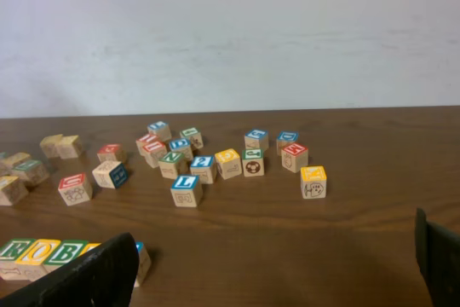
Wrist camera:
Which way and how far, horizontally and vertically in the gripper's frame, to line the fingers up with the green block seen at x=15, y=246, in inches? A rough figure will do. left by 10 in and down by 5 in
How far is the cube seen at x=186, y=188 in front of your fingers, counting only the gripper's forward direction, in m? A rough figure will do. 0.22 m
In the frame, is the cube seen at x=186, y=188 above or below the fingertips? above
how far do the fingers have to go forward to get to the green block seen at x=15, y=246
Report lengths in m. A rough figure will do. 0.14 m
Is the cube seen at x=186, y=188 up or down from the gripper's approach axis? down
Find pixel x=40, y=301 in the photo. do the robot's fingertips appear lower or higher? higher
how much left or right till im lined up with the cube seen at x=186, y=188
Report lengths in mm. left by 107 mm
